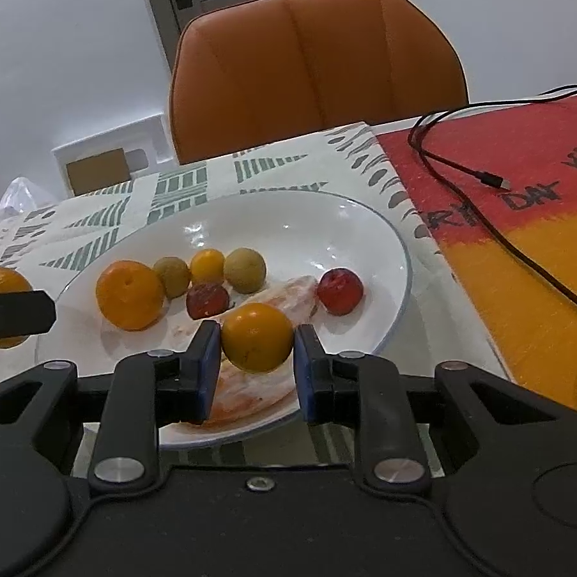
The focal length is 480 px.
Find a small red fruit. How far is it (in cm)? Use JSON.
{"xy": [340, 291], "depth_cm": 23.8}
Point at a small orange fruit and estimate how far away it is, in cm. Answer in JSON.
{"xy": [127, 291], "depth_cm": 26.9}
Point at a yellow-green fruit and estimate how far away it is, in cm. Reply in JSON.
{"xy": [245, 265], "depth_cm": 28.0}
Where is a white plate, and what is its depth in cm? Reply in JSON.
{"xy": [305, 233], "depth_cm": 29.7}
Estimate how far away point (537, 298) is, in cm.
22.8
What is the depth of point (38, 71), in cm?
157.4
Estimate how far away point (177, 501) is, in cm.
5.1
